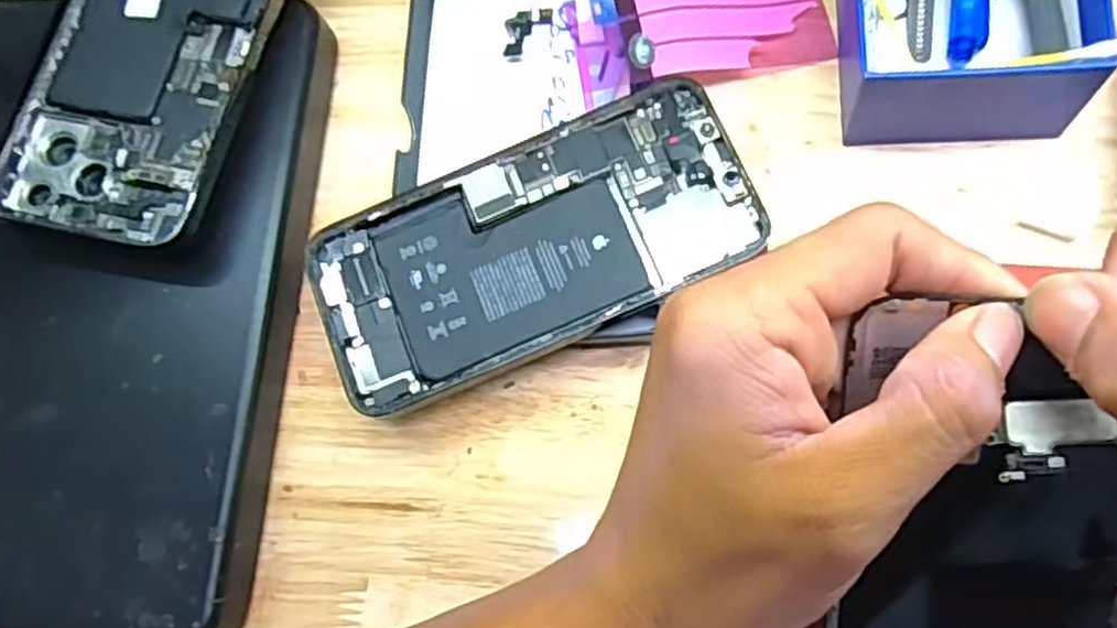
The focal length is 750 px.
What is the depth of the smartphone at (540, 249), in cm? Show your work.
Edge pixels: (329, 340), (739, 158)
Physical size across the view ≈ 16.3 cm
Size in pixels = sqrt((739 - 329)^2 + (340 - 158)^2) = 449 px
Depth = focal length * physical size / size in pixels = 750 * 16.3 / 449 = 27.2 cm
